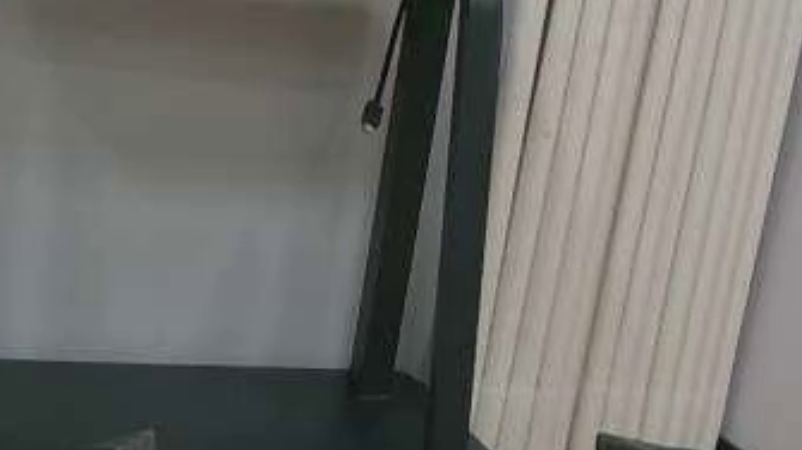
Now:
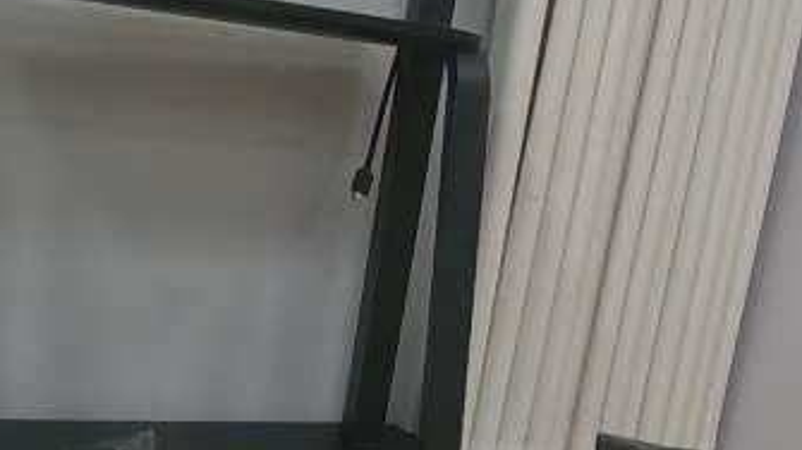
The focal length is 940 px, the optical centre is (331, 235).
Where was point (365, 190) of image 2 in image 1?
[375, 122]
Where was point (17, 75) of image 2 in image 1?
[22, 7]
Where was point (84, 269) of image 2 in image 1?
[89, 208]
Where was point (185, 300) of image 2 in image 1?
[191, 242]
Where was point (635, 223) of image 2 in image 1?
[648, 163]
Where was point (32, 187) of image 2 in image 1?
[36, 123]
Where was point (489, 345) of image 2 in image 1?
[500, 286]
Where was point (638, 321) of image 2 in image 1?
[650, 264]
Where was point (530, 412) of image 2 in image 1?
[541, 355]
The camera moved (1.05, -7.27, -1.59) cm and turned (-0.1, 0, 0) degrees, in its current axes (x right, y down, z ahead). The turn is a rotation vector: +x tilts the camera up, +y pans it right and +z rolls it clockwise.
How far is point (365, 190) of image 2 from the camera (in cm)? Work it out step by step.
In image 1: (375, 122)
Lens distortion: small
Corrected for the turn = (375, 122) rotated by (0.1, 0, 0) degrees = (375, 120)
Shift in y = 120 − 190 = -70 px
Pixels from centre = 120 − 235 = -115 px
Depth = (focal length × move down − pixels from centre × move ahead) ÷ shift = (940 × (-7.27) − (-115) × (-1.59)) ÷ (-70) = (-6833.8 − 182.85) ÷ (-70) = -7016.65 ÷ (-70) = 100.2 cm
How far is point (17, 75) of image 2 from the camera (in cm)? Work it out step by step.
In image 1: (22, 7)
Lens distortion: small
Corrected for the turn = (22, 7) rotated by (0.1, 0, 0) degrees = (22, 5)
Shift in y = 5 − 75 = -70 px
Pixels from centre = 5 − 235 = -230 px
Depth = (focal length × move down − pixels from centre × move ahead) ÷ shift = (940 × (-7.27) − (-230) × (-1.59)) ÷ (-70) = (-6833.8 − 365.7) ÷ (-70) = -7199.5 ÷ (-70) = 102.8 cm
